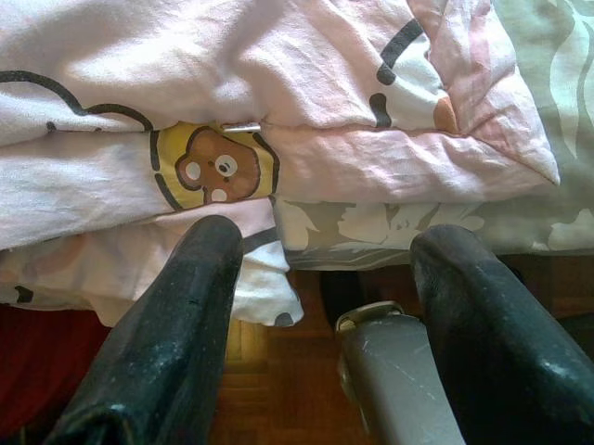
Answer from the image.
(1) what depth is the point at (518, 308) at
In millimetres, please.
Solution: 64 millimetres
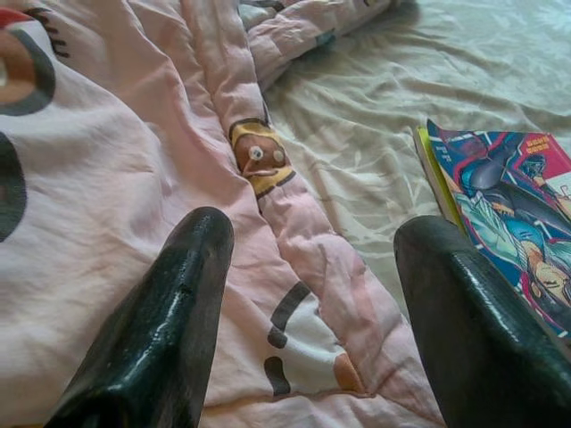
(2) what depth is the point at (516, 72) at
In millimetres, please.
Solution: 460 millimetres
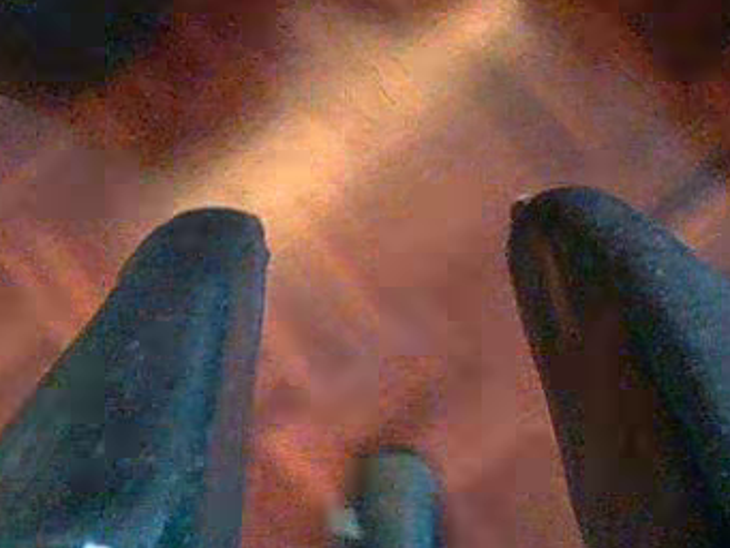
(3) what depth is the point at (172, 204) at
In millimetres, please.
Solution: 704 millimetres
